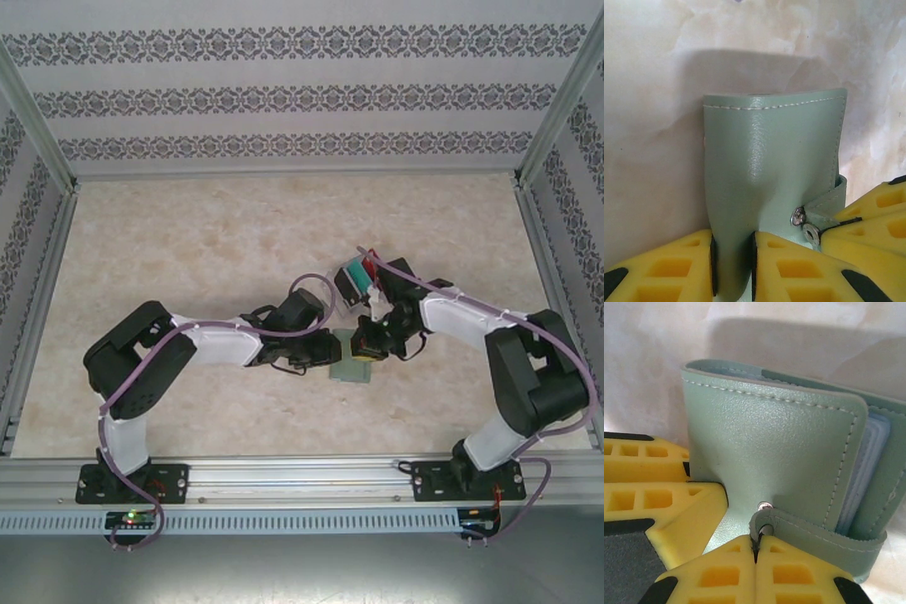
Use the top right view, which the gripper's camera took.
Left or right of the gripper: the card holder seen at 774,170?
right
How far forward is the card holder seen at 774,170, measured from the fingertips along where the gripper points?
0.6 centimeters
